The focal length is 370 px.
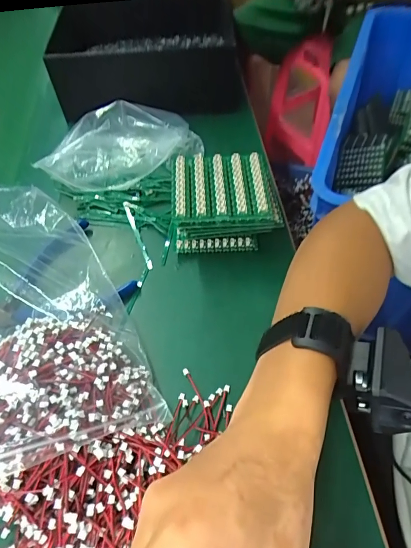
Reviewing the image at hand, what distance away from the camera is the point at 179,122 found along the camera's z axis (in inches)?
17.71

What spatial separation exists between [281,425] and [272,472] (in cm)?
2.5

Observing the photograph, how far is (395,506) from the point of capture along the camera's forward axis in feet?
1.133

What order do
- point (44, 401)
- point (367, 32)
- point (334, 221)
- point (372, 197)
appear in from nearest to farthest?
point (44, 401) < point (372, 197) < point (334, 221) < point (367, 32)

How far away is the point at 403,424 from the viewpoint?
0.211 metres

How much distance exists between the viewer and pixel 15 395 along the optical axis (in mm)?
241

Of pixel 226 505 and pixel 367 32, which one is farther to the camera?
pixel 367 32

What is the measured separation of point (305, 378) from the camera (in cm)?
20.7

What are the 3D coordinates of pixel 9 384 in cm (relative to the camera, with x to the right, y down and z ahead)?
(-12.9, 7.3, 24.3)

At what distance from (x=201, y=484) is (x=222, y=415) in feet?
0.374

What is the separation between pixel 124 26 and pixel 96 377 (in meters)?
0.747

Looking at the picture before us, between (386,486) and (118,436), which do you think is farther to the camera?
(386,486)

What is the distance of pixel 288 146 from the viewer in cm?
162.4

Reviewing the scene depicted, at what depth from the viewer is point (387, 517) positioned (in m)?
0.341

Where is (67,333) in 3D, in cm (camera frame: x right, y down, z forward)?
(-10.6, 4.6, 28.5)

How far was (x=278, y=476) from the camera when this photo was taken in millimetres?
175

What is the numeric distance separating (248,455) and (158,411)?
109 mm

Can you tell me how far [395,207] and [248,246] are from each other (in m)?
0.131

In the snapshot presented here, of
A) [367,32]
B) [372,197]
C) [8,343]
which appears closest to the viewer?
[8,343]

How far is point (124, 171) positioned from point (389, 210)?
0.277 metres

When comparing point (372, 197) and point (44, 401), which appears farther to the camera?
point (372, 197)

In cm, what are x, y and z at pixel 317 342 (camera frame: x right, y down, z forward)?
(6.8, 4.2, 22.4)

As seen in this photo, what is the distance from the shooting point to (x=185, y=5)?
0.533 meters
